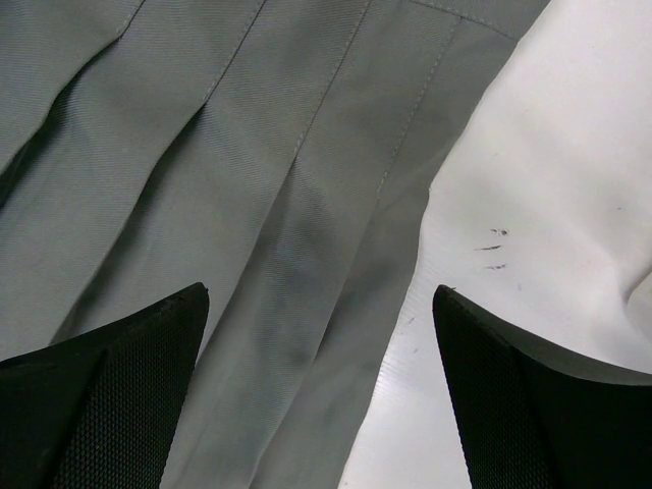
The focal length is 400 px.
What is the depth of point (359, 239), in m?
0.234
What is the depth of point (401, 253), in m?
0.239
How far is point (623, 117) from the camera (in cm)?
22.1
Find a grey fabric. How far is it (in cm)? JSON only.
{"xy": [250, 148], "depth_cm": 20.9}
